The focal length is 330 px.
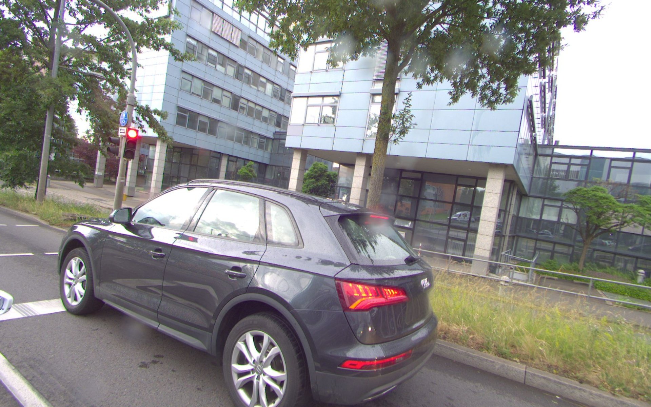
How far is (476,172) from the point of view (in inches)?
775

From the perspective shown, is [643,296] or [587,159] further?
[587,159]

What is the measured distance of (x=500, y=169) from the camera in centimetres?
1610

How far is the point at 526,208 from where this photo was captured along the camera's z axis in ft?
92.6

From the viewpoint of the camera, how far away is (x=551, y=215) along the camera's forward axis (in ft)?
89.2

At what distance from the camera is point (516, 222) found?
2829 centimetres

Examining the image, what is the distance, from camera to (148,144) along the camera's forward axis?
44.7m

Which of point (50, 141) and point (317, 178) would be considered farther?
point (317, 178)

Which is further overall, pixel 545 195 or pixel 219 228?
pixel 545 195

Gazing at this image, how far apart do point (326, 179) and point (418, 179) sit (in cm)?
878

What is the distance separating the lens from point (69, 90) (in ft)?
36.8

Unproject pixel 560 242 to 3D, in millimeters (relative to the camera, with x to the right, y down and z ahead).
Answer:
(18658, 2273, 26719)

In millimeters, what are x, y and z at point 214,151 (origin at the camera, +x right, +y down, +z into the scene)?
(-12662, -6590, 37479)

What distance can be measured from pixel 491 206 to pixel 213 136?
2997cm

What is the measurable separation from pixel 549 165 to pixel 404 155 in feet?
55.1

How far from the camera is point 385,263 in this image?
3183 mm

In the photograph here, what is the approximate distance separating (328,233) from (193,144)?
36.1 m

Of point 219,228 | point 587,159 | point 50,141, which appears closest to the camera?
point 219,228

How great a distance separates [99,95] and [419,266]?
1515 cm

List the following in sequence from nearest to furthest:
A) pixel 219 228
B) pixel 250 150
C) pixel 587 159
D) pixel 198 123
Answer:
1. pixel 219 228
2. pixel 587 159
3. pixel 198 123
4. pixel 250 150

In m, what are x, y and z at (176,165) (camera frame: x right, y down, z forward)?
(-18.39, -5.59, 40.92)

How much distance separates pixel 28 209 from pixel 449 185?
22016mm

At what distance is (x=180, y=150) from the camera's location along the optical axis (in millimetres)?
42170
